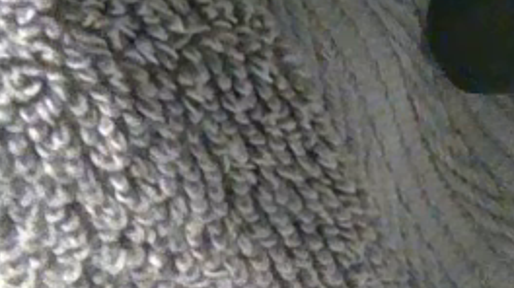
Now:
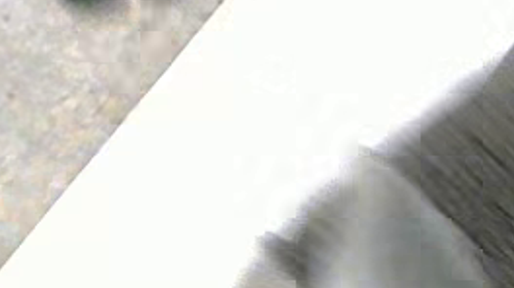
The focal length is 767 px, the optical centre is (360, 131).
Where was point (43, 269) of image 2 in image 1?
out of view
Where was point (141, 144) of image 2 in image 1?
out of view
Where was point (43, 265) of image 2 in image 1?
out of view
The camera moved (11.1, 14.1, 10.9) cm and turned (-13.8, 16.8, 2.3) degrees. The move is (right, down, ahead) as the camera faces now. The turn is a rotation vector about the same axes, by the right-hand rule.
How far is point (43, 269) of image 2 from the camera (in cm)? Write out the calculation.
In image 1: out of view, so can't triangulate
Estimated depth ≈ 44.0 cm
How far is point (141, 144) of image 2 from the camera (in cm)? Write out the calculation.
In image 1: out of view, so can't triangulate
Estimated depth ≈ 45.3 cm
